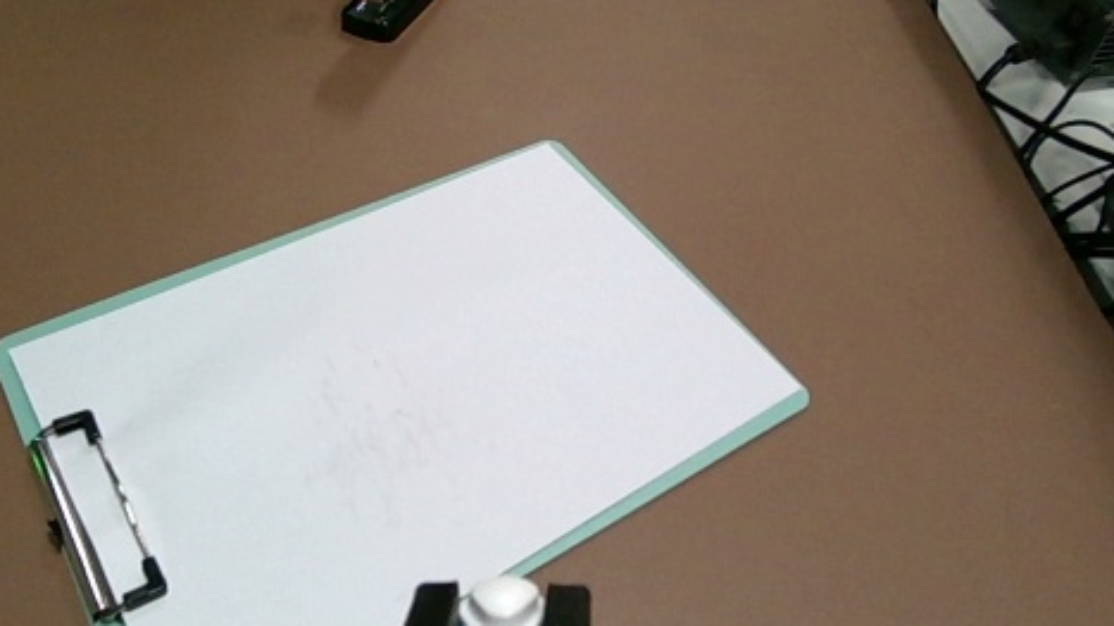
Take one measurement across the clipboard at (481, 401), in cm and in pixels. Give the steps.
Real size ≈ 30.0 cm
Endpoints: (91, 546), (727, 310)
Apparent size = √((727 - 91)² + (546 - 310)²) = 678 px
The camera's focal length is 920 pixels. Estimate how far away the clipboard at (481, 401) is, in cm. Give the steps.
Distance = focal length · real size / apparent size = 920 · 30.0 / 678 = 40.7 cm
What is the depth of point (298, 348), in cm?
42.5
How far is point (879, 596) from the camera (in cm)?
37.1
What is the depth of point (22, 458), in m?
0.377
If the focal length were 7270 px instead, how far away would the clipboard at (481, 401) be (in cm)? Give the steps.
Distance = focal length · real size / apparent size = 7270 · 30.0 / 678 = 321.7 cm
